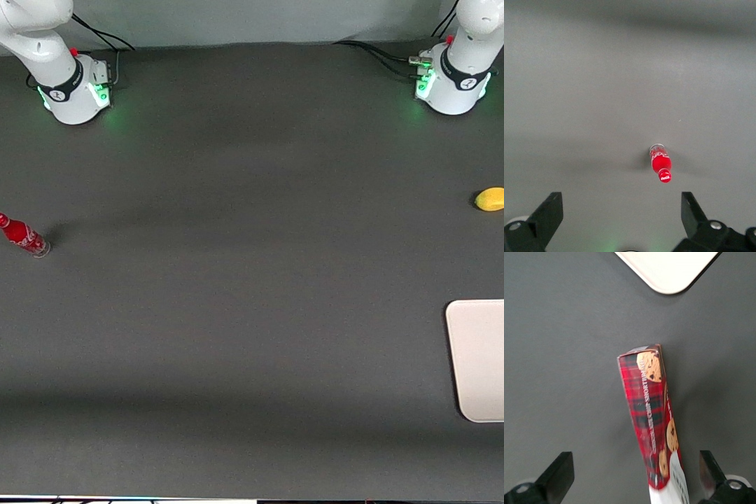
| pixel 615,458 z distance from camera | 33 cm |
| lens-to-pixel 659,318 distance | 29 cm |
| the upright dark-red tartan cookie box at 649,424 z-depth | 22 cm |
